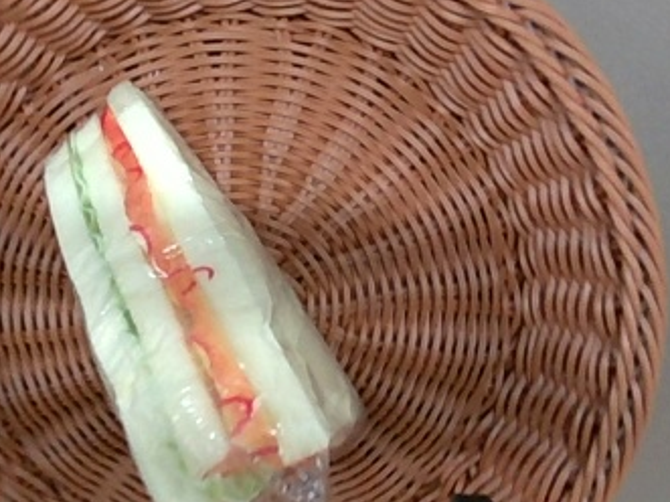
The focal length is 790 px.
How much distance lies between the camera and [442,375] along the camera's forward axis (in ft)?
1.03

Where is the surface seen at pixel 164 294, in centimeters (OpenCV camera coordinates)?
(-4.9, 1.2, 22.3)

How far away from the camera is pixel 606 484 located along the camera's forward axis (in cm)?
27.9

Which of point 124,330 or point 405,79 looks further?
point 405,79

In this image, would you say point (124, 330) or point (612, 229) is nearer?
point (124, 330)

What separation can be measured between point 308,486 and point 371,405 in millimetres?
117

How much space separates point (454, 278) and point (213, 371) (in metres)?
0.13

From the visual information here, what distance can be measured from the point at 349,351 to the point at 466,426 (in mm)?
57

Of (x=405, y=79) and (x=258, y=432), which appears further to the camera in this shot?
(x=405, y=79)

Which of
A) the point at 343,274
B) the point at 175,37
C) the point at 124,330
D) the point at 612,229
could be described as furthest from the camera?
the point at 343,274

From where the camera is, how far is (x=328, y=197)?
299mm

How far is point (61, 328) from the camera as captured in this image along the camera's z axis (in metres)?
0.30

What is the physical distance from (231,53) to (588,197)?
13.5 centimetres

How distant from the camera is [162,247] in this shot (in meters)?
0.23

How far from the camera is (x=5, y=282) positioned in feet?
0.97

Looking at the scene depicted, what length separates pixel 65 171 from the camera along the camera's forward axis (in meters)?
0.26

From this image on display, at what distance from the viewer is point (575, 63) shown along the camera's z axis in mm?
253

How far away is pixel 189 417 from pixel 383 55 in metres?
0.16

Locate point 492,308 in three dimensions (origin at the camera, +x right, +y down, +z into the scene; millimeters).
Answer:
(61, 22, 310)

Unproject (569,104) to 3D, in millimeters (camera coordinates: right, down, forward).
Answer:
(74, -46, 253)

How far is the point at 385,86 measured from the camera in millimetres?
293

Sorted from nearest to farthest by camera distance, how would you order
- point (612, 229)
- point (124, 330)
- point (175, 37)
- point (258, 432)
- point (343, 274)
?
point (258, 432) → point (124, 330) → point (612, 229) → point (175, 37) → point (343, 274)

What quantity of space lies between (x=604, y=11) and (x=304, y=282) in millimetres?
156
